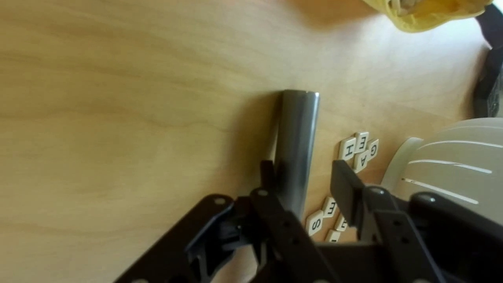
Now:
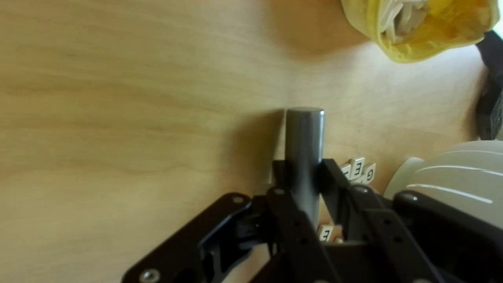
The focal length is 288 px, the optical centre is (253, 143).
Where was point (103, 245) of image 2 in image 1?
[129, 196]
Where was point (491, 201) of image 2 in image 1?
[490, 171]
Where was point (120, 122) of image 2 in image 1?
[146, 75]
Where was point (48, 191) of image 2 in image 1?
[82, 137]
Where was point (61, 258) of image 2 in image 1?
[92, 205]
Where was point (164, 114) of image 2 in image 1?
[186, 70]
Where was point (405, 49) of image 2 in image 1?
[410, 19]
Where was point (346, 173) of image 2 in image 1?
[351, 146]
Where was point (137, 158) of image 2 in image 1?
[161, 112]
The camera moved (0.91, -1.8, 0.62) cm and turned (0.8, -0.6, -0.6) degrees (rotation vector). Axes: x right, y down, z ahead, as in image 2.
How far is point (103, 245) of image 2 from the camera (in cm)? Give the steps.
Match in image 1: (129, 196)
Lens distortion: small
Corrected for the turn = (129, 196) rotated by (-0.8, 0.6, 0.6) degrees = (132, 199)
Shift in y = 199 - 245 = -46 px
Pixels from centre = 199 - 143 = 56 px
Depth = (focal length × move down - pixels from centre × move ahead) / shift = (288 × (-1.8) - 56 × 0.62) / (-46) = (-518.4 - 34.72) / (-46) = -553.12 / (-46) = 12.0 cm
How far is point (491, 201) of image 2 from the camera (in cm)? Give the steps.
Match in image 1: (490, 171)
Lens distortion: small
Corrected for the turn = (490, 171) rotated by (-0.8, 0.6, 0.6) degrees = (495, 178)
Shift in y = 178 - 201 = -23 px
Pixels from centre = 178 - 143 = 35 px
Depth = (focal length × move down - pixels from centre × move ahead) / shift = (288 × (-1.8) - 35 × 0.62) / (-23) = (-518.4 - 21.7) / (-23) = -540.1 / (-23) = 23.5 cm
